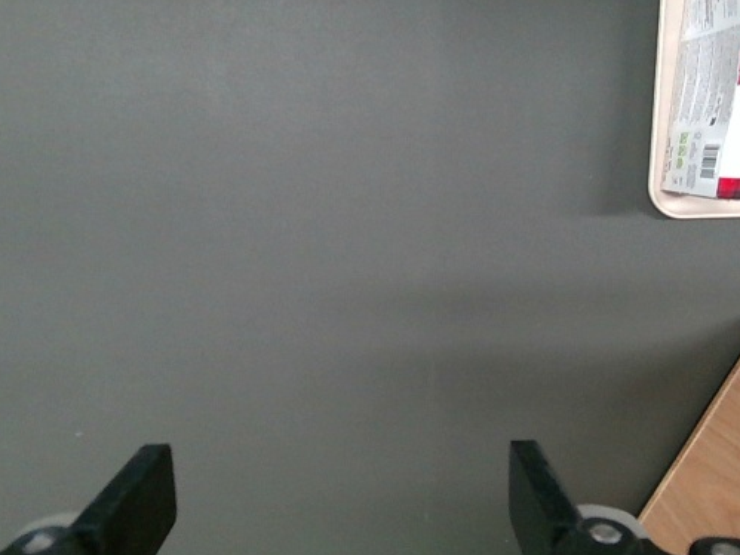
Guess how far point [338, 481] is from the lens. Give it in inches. 25.2 in
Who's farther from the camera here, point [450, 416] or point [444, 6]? Point [450, 416]
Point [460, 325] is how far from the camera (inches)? 23.5 in
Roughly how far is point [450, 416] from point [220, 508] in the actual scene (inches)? 10.9 in
